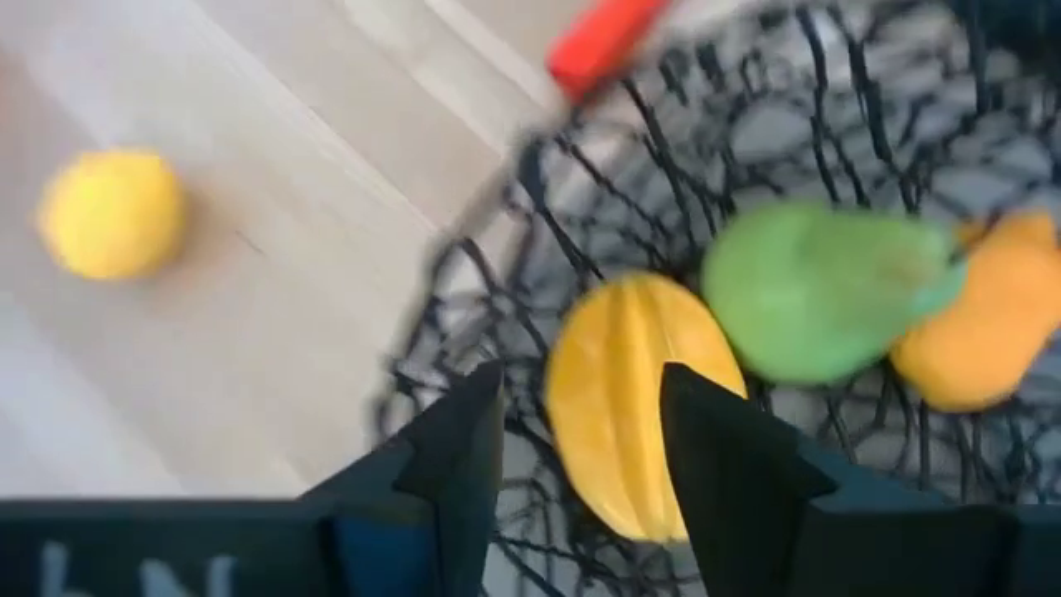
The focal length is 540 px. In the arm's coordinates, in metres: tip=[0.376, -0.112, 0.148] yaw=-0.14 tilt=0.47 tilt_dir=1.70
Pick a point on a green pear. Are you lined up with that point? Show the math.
Green pear: pixel (823, 286)
Spot straight below the gripper: (590, 373)
Error right in the picture ≈ 0.078 m
Error up in the picture ≈ 0.029 m
Picture right, in the arm's axes = (cos(yaw), sin(yaw)) = (cos(-0.14), sin(-0.14)) = (0.990, -0.140)
Picture up, in the arm's axes = (-sin(yaw), cos(yaw)) = (0.140, 0.990)
Move = error right × picture right + error up × picture up = 0.078 × (0.990, -0.140) + 0.029 × (0.140, 0.990) = (0.081, 0.018) m
Goal = tip + move = (0.376, -0.112) + (0.081, 0.018) = (0.457, -0.094) m
Length of the move = √(0.081² + 0.018²) = 0.083 m
Lined up (within 0.02 m)? 0.083 ≥ 0.02, so no
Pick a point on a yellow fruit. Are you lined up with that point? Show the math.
Yellow fruit: pixel (639, 398)
Spot straight below the gripper: (590, 373)
Error right in the picture ≈ 0.016 m
Error up in the picture ≈ -0.008 m
Picture right, in the arm's axes = (cos(yaw), sin(yaw)) = (cos(-0.14), sin(-0.14)) = (0.990, -0.140)
Picture up, in the arm's axes = (-sin(yaw), cos(yaw)) = (0.140, 0.990)
Move = error right × picture right + error up × picture up = 0.016 × (0.990, -0.140) + (-0.008) × (0.140, 0.990) = (0.015, -0.010) m
Goal = tip + move = (0.376, -0.112) + (0.015, -0.010) = (0.391, -0.122) m
Length of the move = √(0.015² + (-0.010)²) = 0.018 m
Lined up (within 0.02 m)? 0.018 < 0.02, so yes
